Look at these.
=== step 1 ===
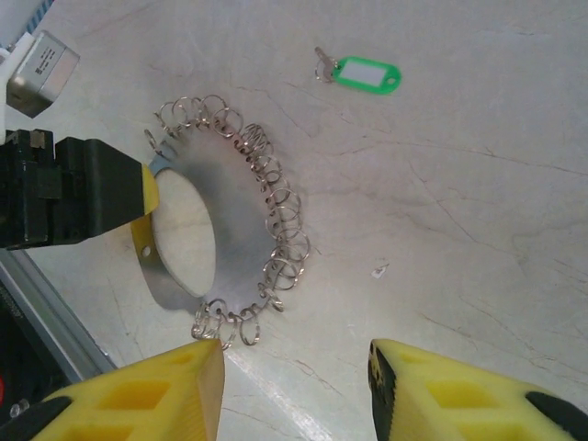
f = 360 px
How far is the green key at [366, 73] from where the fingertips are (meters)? around 0.211 m
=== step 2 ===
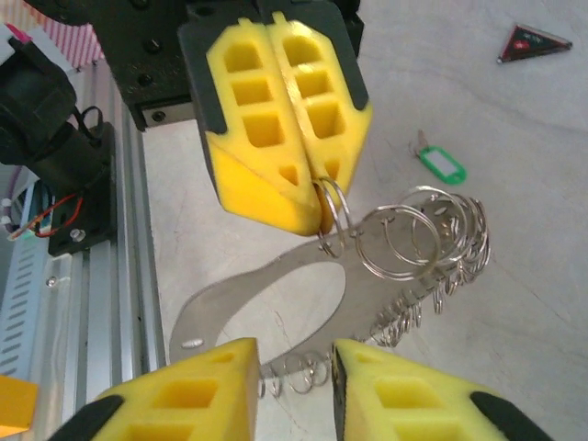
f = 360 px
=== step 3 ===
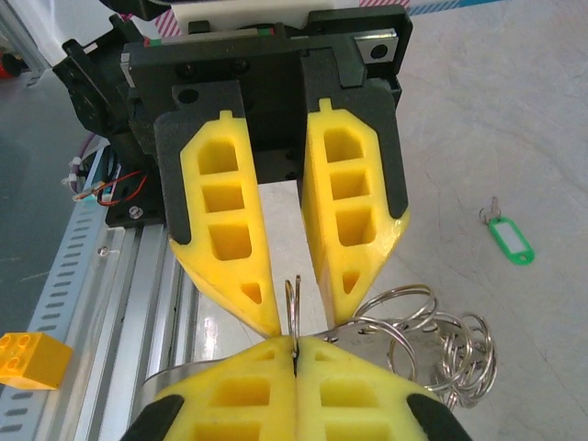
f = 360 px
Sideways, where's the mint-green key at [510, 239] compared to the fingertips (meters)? 0.186 m right
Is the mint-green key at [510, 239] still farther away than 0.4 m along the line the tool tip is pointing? nope
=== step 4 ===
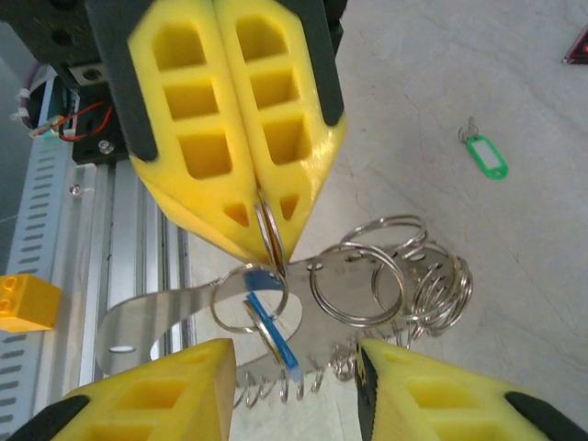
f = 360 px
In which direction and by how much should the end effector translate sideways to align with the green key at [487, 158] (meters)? 0.174 m right
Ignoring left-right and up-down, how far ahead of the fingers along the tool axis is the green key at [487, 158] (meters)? around 0.246 m
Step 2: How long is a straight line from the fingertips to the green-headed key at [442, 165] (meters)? around 0.274 m
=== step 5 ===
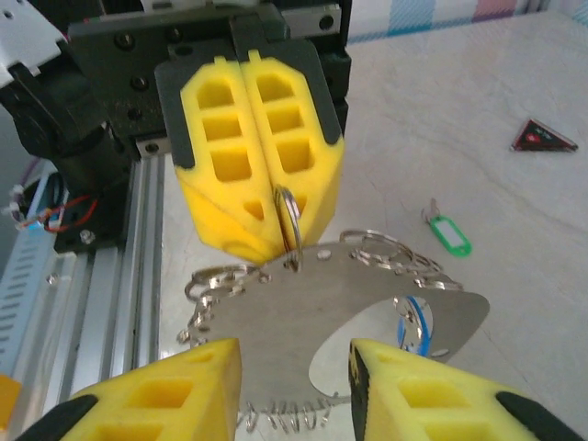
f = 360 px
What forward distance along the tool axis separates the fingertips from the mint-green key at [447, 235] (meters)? around 0.229 m
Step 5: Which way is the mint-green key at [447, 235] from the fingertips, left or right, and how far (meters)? 0.145 m right
